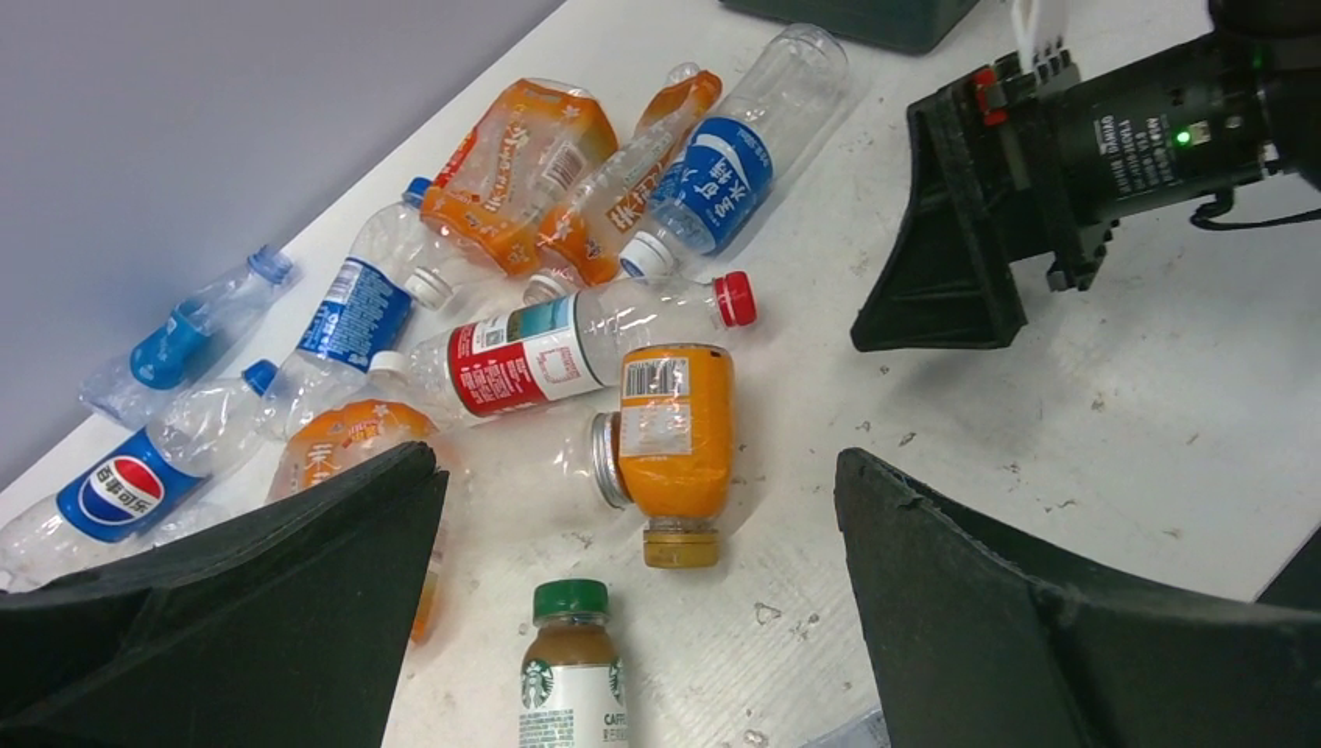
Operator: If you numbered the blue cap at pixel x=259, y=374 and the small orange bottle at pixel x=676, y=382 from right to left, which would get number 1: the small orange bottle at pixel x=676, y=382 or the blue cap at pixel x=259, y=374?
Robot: the small orange bottle
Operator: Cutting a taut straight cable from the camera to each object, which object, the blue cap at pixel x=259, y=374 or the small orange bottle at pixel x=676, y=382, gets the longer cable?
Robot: the blue cap
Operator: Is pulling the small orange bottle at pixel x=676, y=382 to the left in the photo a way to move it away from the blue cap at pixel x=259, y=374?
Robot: no
